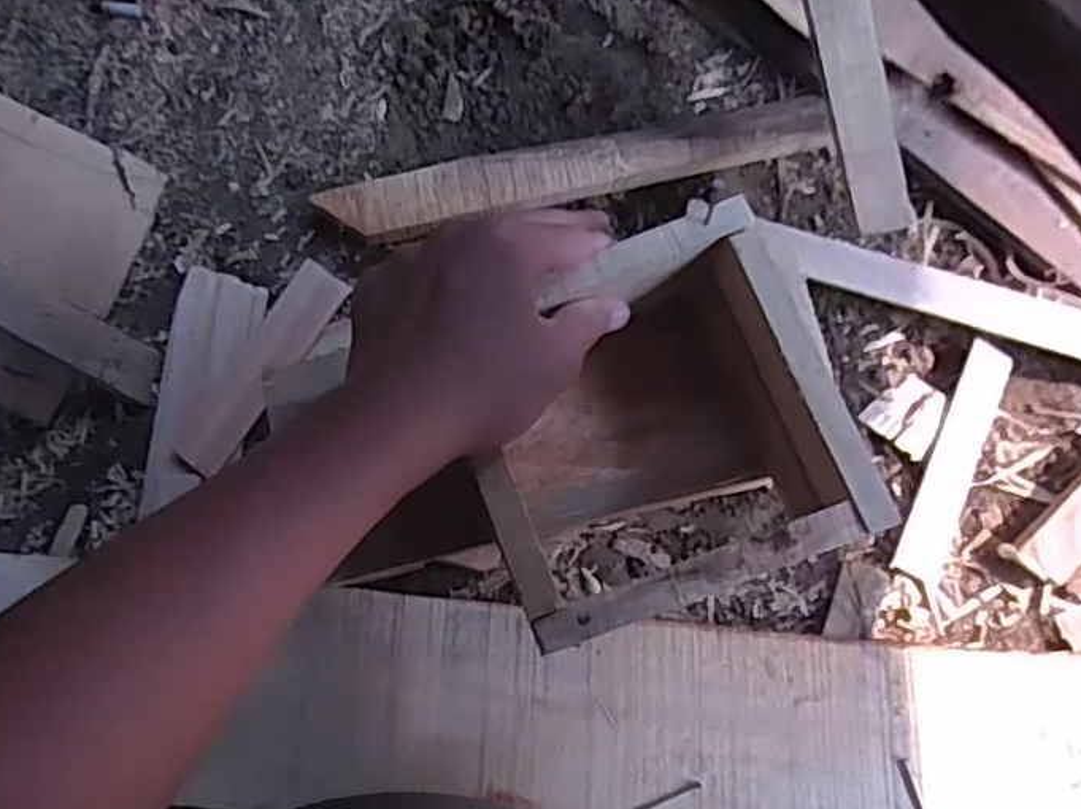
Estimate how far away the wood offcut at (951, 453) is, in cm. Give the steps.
Edges: (993, 342), (914, 580)
Real size ≈ 15.1 cm
Size in pixels = √((993 - 914)² + (580 - 342)²) = 251 px
Focal length ≈ 890 px
Distance = focal length × real size / size in pixels = 890 × 15.1 / 251 = 53.5 cm
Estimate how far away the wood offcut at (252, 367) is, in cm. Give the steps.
Edges: (331, 272), (189, 469)
Real size ≈ 15.4 cm
Size in pixels = √((331 - 189)² + (469 - 272)²) = 243 px
Distance = focal length × real size / size in pixels = 890 × 15.4 / 243 = 56.4 cm
